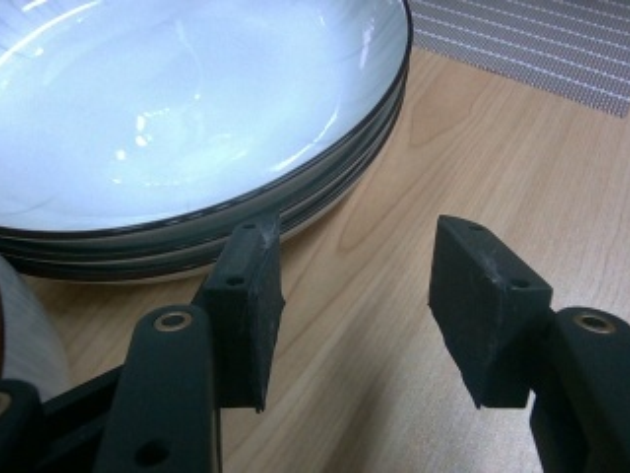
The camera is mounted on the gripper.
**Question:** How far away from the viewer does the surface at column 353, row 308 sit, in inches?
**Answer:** approx. 5.5in

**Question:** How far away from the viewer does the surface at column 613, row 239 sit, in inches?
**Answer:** approx. 5.9in

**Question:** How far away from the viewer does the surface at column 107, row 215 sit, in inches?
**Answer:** approx. 5.8in

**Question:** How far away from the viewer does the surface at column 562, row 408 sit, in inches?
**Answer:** approx. 2.5in

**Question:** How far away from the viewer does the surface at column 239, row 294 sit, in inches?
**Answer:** approx. 2.8in

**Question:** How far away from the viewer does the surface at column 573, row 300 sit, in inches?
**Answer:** approx. 5.5in

